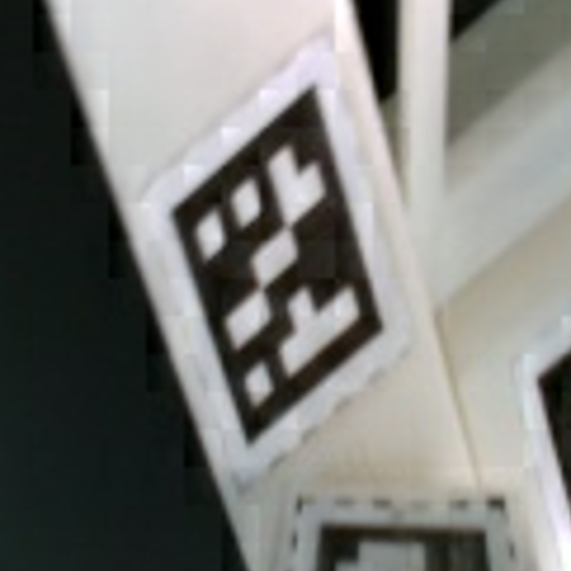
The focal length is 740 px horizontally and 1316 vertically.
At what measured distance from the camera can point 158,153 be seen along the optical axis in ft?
0.306

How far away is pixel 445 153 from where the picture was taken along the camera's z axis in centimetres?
10.0

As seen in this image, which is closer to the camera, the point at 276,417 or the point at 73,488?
the point at 276,417

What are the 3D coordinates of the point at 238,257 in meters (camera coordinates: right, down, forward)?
(-0.006, -0.002, 0.095)

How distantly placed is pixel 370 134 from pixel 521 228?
0.025 meters

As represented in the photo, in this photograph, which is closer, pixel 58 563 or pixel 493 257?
pixel 493 257

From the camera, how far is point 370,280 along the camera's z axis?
0.313 feet

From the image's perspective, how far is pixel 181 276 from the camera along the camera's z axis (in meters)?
0.097

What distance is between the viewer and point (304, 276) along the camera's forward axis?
0.314 feet

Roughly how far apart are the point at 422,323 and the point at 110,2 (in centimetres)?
4.4

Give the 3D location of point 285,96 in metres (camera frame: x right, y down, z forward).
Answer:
(0.000, -0.013, 0.091)

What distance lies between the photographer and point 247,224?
0.095 metres

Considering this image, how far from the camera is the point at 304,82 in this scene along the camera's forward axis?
9.1 cm

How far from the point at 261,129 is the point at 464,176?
0.094 feet

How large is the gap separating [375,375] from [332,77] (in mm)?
23

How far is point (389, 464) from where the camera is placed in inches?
3.96

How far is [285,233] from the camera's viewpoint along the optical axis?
0.095 m

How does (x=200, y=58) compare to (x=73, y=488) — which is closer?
(x=200, y=58)

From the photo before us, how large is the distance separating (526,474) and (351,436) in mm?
25

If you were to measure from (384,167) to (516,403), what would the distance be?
0.026m

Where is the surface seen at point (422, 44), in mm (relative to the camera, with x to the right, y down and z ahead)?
(18, -18, 99)
